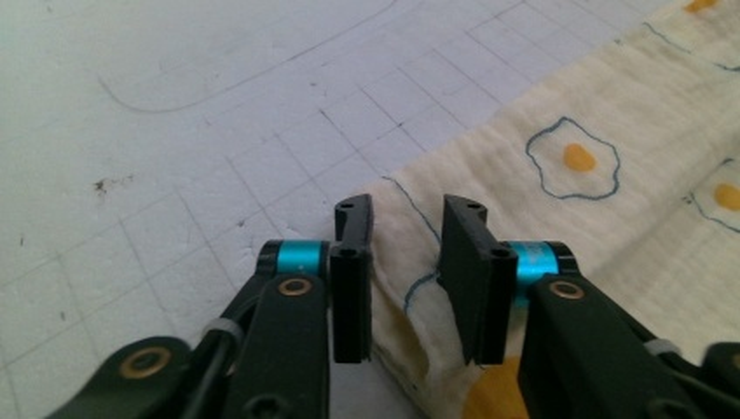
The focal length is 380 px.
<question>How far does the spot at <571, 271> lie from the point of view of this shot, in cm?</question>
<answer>8cm</answer>
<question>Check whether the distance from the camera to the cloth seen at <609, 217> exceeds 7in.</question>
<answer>no</answer>
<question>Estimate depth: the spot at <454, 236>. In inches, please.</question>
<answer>4in</answer>
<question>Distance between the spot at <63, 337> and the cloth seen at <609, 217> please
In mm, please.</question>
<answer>158mm</answer>
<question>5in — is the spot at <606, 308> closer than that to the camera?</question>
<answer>yes</answer>
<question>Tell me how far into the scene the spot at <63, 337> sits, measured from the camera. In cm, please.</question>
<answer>11cm</answer>
